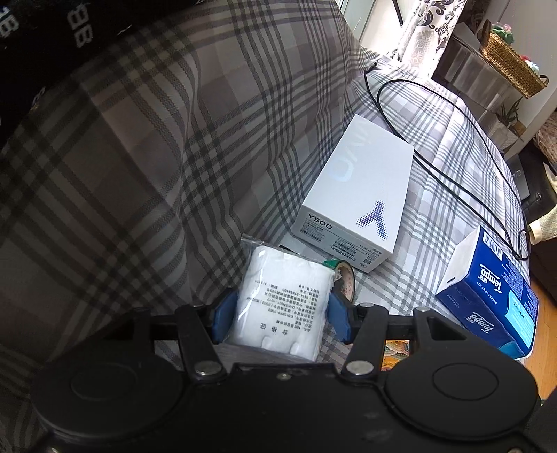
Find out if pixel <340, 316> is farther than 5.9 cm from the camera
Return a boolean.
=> true
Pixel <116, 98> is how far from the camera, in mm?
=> around 94 mm
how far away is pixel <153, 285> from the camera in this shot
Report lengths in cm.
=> around 12.8 cm
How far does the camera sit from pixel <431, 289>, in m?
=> around 0.268 m
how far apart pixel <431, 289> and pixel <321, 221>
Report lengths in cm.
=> around 16.3 cm
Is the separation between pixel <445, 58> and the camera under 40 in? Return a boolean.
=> true
